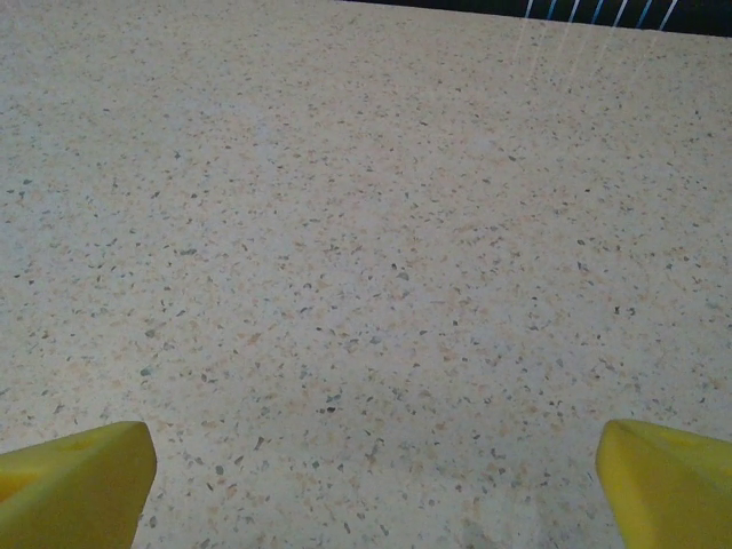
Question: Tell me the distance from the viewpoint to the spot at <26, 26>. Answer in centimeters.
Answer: 33.9

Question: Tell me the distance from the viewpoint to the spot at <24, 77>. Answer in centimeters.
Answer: 29.8

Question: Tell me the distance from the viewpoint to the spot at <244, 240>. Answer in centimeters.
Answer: 21.5

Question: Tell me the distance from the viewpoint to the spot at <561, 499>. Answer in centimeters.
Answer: 14.9

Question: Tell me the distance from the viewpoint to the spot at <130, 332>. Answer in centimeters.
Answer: 18.5

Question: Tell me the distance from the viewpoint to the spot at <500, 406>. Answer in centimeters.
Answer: 16.8

